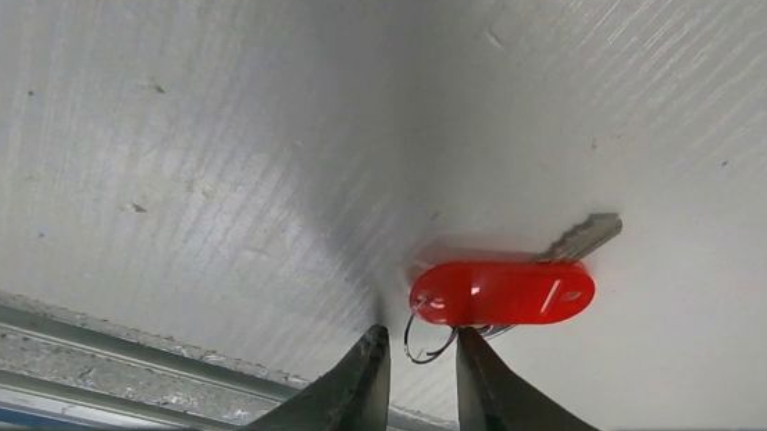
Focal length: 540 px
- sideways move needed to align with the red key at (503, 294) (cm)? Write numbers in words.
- Right two centimetres
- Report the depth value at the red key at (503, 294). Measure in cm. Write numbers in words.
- Fourteen centimetres
